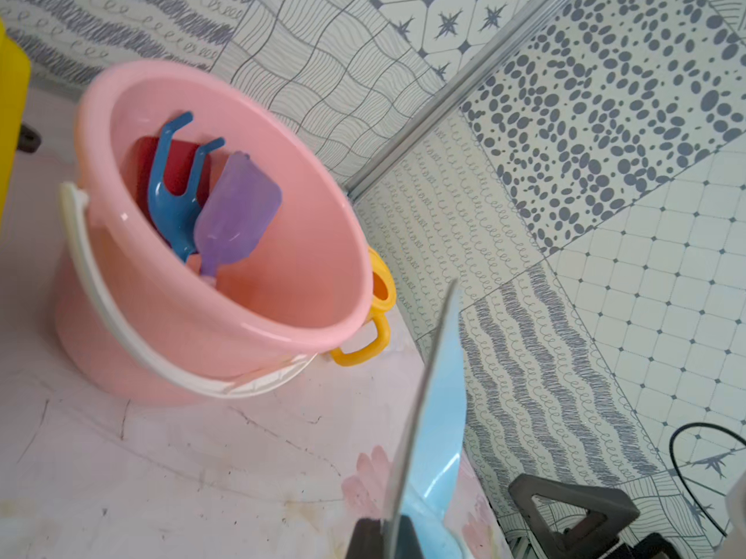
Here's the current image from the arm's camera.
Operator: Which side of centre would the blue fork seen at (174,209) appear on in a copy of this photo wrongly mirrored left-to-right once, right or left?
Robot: right
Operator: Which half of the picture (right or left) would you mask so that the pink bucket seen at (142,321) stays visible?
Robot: right
